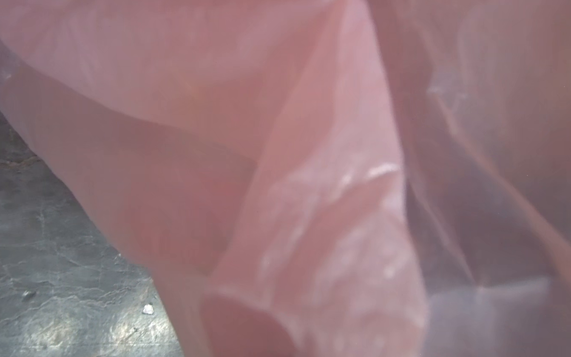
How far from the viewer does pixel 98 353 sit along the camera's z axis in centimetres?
18.1

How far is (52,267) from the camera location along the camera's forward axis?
16.9 centimetres

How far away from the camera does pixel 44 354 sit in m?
0.17

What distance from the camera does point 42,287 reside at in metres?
0.17

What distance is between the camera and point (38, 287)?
16.7 cm

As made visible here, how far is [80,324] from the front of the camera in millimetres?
176
